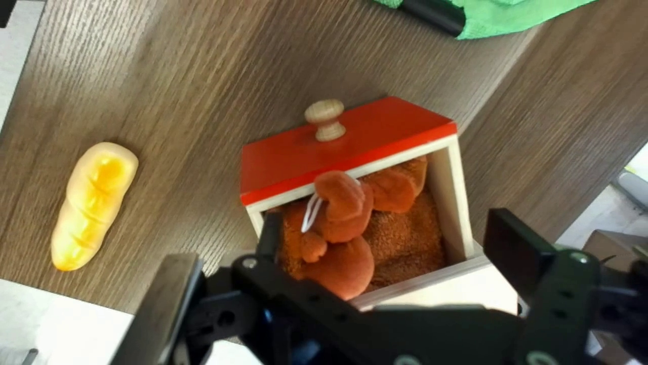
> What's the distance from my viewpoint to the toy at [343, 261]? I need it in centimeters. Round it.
18 cm
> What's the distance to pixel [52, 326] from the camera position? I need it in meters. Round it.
1.09 m
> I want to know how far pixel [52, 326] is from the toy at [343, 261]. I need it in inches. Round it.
50 in
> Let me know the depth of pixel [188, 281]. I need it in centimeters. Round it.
10 cm
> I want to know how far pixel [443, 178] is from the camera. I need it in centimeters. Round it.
21 cm
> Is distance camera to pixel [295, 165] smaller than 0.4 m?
Yes
